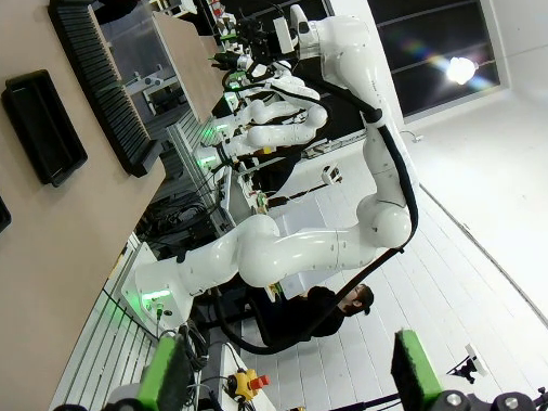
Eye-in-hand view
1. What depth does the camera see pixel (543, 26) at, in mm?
3280
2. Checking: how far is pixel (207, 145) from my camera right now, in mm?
2266
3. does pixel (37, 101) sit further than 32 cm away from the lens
Yes
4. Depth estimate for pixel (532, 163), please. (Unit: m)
3.095
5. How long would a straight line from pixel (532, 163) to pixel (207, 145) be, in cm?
293.3
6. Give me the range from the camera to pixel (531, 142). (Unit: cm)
334.3
